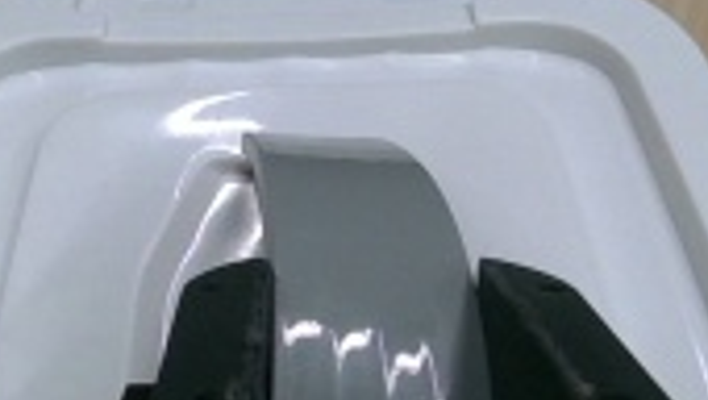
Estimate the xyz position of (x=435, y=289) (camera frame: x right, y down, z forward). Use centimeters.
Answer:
(0.9, 1.1, 10.6)

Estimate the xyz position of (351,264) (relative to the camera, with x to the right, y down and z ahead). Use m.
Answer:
(0.000, 0.008, 0.108)

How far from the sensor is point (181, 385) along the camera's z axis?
7.7cm

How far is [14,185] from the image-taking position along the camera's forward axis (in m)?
0.204

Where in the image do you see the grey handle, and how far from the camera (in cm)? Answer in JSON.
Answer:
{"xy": [356, 293], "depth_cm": 10.2}

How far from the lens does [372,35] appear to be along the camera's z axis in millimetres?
210

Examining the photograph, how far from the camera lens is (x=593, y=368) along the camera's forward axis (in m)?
0.081

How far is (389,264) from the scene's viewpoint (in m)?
0.109

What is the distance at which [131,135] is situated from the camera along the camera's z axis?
213mm

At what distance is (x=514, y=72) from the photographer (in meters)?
0.216

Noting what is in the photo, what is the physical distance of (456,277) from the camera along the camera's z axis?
10.8cm
